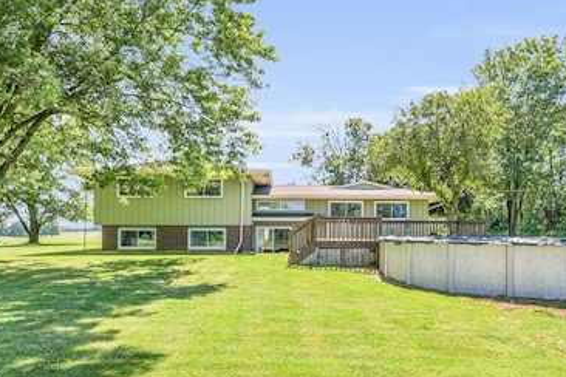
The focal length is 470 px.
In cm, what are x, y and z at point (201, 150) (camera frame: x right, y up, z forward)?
(-258, 117, 1505)

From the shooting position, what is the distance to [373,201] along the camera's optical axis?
83.6ft

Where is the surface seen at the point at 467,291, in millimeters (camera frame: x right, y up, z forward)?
(3870, -2167, 9643)

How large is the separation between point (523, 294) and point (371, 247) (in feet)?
20.0

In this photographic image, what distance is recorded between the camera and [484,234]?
17207mm

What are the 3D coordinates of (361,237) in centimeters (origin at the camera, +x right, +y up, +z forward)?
(252, -159, 1497)

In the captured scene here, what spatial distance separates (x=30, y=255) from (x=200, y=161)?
11.5 m

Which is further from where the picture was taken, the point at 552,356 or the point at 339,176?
the point at 339,176

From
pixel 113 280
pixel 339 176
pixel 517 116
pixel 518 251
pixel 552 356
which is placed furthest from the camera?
pixel 339 176

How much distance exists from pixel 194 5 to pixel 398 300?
10.6 meters

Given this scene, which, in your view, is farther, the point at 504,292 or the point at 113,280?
the point at 113,280

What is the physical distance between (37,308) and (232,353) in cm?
434

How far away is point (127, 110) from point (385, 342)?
1103cm

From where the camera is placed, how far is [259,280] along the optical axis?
11.4 meters

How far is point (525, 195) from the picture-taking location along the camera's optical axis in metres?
36.0

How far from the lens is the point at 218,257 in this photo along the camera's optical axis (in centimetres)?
1932

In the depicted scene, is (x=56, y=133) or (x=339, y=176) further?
(x=339, y=176)

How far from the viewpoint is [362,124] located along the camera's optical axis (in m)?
47.4

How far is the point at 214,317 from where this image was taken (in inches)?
279

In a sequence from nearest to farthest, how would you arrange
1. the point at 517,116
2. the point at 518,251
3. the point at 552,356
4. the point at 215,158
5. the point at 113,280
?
the point at 552,356
the point at 518,251
the point at 113,280
the point at 215,158
the point at 517,116

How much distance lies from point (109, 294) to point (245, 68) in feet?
28.6

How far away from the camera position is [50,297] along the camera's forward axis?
8856 mm

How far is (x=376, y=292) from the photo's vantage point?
954 centimetres
